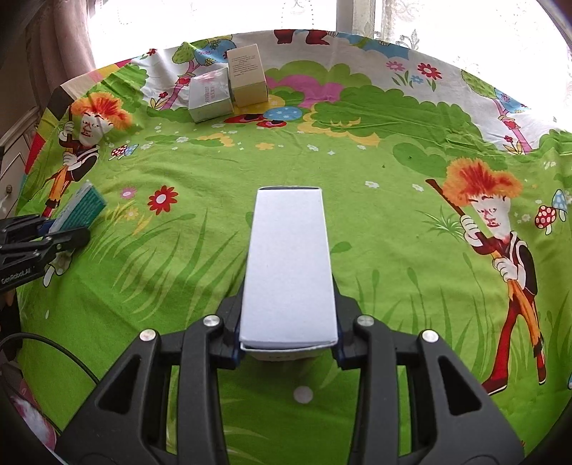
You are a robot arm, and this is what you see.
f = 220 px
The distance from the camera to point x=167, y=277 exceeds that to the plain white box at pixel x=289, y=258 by 3.7 cm.
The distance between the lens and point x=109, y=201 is 18.4 cm.
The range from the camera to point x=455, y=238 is 14.8 cm.
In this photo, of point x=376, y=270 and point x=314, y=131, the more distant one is point x=314, y=131.
